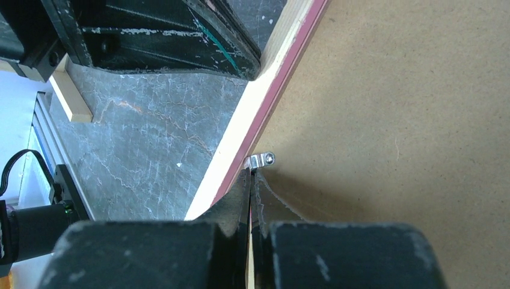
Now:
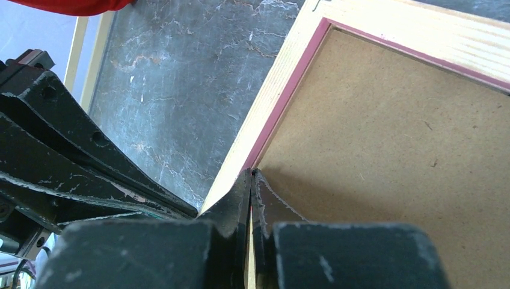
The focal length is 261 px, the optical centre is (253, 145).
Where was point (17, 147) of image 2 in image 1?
out of view
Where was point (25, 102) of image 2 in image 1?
out of view
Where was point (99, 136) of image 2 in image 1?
moved
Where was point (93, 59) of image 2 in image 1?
out of view
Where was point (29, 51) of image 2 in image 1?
out of view
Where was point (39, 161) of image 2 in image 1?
out of view
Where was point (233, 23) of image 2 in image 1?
out of view
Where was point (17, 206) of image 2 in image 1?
out of view
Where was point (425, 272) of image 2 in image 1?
on the gripper
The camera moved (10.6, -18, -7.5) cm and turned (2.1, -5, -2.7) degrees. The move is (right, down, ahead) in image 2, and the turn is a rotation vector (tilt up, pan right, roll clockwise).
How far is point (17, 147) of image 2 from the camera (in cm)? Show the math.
In image 1: out of view, so can't triangulate
Depth ≈ 10.9 cm
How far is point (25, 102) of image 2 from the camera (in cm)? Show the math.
In image 1: out of view, so can't triangulate
Depth ≈ 11.1 cm
